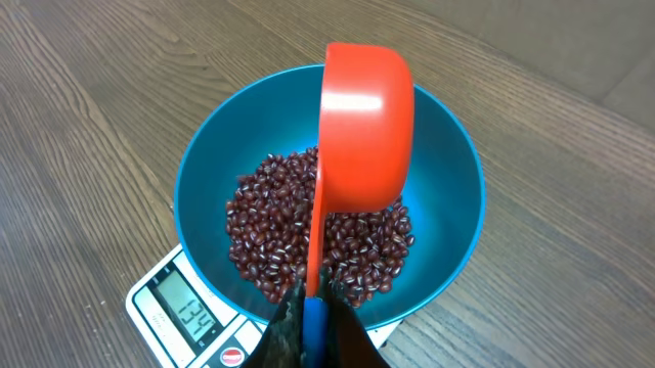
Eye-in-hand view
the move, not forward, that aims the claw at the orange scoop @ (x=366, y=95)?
About 1 centimetre right and 5 centimetres up.
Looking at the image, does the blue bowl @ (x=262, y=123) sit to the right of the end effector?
Nope
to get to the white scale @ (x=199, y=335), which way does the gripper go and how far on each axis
Shift 9 centimetres left, 12 centimetres down and 9 centimetres forward.
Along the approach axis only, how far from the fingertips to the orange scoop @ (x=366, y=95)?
3 centimetres from the fingertips.
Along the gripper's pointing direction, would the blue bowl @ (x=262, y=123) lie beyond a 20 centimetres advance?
Nope
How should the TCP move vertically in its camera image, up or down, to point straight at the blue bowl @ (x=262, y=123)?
The answer is up.
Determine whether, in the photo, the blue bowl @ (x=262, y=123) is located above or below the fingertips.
The blue bowl @ (x=262, y=123) appears above the fingertips in the photo.
